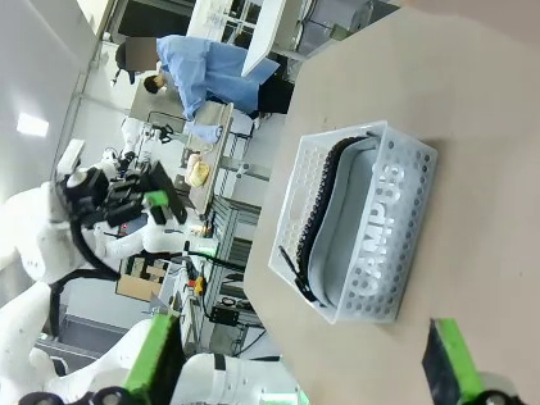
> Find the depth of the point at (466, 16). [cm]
46 cm
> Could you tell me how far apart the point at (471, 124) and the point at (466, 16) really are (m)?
0.14 m
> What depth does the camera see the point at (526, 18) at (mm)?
359 mm
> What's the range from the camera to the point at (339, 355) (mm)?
572 mm
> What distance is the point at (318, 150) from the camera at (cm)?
71 cm
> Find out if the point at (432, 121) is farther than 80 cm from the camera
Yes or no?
no
